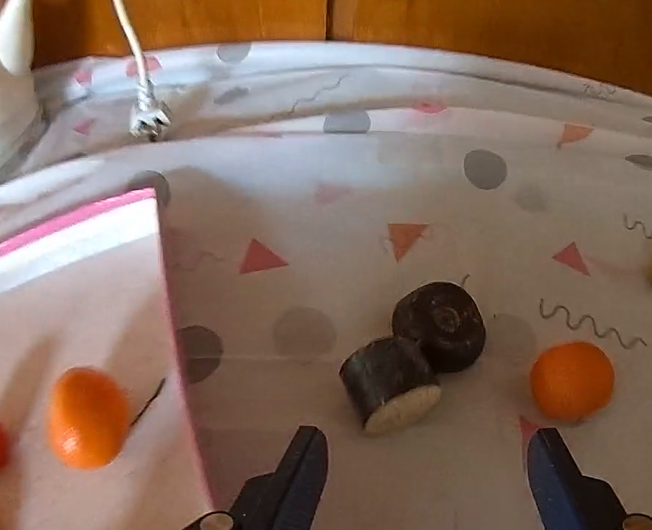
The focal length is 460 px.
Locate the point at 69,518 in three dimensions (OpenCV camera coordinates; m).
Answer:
(-0.118, 0.101, 0.151)

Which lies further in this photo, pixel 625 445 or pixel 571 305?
pixel 571 305

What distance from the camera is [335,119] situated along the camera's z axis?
0.285 m

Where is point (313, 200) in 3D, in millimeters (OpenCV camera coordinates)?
(-8, -39, 272)

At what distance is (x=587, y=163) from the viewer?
11.11 inches

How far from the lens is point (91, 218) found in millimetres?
235

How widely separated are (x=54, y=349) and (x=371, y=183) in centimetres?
20.9

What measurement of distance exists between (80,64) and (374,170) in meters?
0.334

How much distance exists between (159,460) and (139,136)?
24.0 cm

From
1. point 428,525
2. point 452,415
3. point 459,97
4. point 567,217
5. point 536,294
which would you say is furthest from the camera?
point 459,97

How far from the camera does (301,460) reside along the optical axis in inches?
3.61

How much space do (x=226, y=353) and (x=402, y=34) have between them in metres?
0.312

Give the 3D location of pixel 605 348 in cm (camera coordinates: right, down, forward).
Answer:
(14.6, 4.2, 20.3)

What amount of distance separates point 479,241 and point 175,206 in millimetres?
184

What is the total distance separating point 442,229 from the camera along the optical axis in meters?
0.258

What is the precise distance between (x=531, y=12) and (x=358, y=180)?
0.234m

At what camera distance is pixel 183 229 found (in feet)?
0.844

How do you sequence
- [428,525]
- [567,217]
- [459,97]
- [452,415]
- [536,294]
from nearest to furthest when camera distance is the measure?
[428,525] → [452,415] → [536,294] → [567,217] → [459,97]

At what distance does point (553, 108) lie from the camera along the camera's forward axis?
1.103 feet

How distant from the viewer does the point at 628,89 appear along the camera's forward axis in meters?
0.352

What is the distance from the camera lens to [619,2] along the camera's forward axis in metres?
0.296

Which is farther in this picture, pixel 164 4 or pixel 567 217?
pixel 164 4

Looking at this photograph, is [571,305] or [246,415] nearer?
[246,415]
